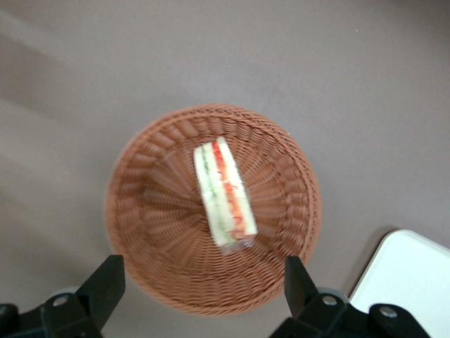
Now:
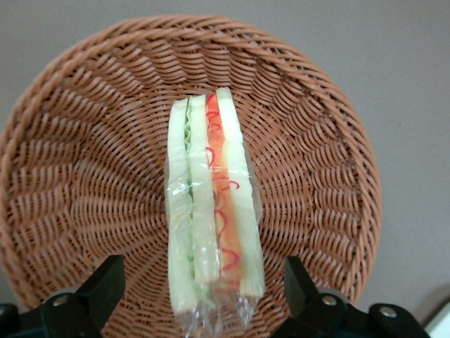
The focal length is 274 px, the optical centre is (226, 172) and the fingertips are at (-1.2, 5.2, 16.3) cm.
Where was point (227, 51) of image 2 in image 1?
[219, 119]
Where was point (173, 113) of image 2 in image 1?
[195, 156]
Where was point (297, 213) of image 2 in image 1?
[275, 199]
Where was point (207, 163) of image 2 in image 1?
[219, 179]
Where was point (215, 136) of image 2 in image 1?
[220, 164]
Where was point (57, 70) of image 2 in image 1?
[134, 146]
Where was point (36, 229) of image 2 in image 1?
[127, 234]
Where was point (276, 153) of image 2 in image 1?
[257, 166]
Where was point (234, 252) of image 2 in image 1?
[239, 217]
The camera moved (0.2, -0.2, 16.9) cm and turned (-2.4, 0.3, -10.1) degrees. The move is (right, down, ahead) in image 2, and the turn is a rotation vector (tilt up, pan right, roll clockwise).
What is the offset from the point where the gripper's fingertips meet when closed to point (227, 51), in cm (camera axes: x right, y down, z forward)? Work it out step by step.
Same point in image 1: (219, 119)
Lens distortion: small
Corrected for the turn = (219, 119) rotated by (2.4, -0.3, 10.1) degrees = (228, 107)
Shift in y = 107 − 51 = 56 px
Pixels from centre = 107 − 172 = -65 px
Depth = (focal length × move down − pixels from centre × move ahead) / shift = (274 × (-0.2) − (-65) × 16.9) / 56 = (-54.8 − (-1098.5)) / 56 = 1043.7 / 56 = 18.6 cm
Right of the camera = (x − centre x) × depth / focal length = (227 − 226) × 18.6 / 274 = 0.1 cm
Down from the camera = (y − centre y) × depth / focal length = (51 − 172) × 18.6 / 274 = -8.2 cm
Offset = (right, down, depth) − fingertips = (0.1, -8.2, 18.6) − (-1.2, 5.2, 16.3) = (1.3, -13.4, 2.3) cm
Would closing now pinch that exact spot? no
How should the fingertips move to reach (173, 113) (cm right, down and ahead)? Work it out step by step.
Same point in image 1: (195, 156)
Lens distortion: small
Corrected for the turn = (195, 156) rotated by (2.4, -0.3, 10.1) degrees = (198, 139)
Shift in y = 139 − 113 = 26 px
Pixels from centre = 139 − 172 = -33 px
Depth = (focal length × move down − pixels from centre × move ahead) / shift = (274 × (-0.2) − (-33) × 16.9) / 26 = (-54.8 − (-557.7)) / 26 = 502.9 / 26 = 19.3 cm
Right of the camera = (x − centre x) × depth / focal length = (173 − 226) × 19.3 / 274 = -3.7 cm
Down from the camera = (y − centre y) × depth / focal length = (113 − 172) × 19.3 / 274 = -4.2 cm
Offset = (right, down, depth) − fingertips = (-3.7, -4.2, 19.3) − (-1.2, 5.2, 16.3) = (-2.5, -9.4, 3.0) cm
Would closing now pinch that exact spot? no
